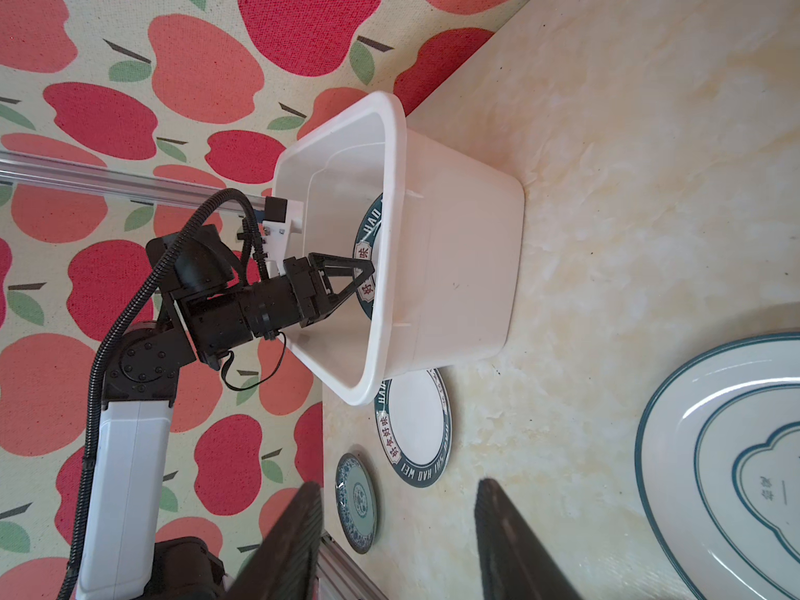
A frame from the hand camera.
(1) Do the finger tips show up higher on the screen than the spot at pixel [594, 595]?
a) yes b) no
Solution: a
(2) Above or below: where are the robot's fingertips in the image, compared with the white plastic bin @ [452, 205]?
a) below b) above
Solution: a
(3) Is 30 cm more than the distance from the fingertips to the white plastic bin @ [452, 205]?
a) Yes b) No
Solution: a
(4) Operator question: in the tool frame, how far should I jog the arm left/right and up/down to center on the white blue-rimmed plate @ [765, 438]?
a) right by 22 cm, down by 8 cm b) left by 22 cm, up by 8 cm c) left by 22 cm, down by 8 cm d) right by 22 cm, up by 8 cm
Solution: a
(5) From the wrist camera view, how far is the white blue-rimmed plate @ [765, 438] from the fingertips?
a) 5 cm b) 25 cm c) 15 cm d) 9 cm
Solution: b
